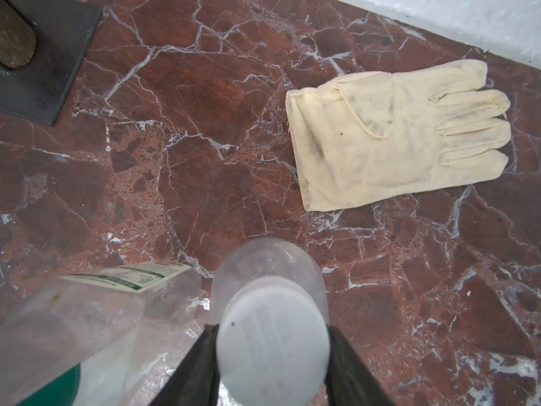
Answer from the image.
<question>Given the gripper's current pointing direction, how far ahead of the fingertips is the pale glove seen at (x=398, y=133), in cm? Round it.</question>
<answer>Roughly 20 cm.</answer>
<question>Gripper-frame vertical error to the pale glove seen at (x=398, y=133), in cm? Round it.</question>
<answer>Up 4 cm.</answer>
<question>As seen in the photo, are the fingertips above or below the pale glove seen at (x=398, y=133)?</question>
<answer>Below.</answer>
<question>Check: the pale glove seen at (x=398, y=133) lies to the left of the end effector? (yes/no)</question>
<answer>no</answer>
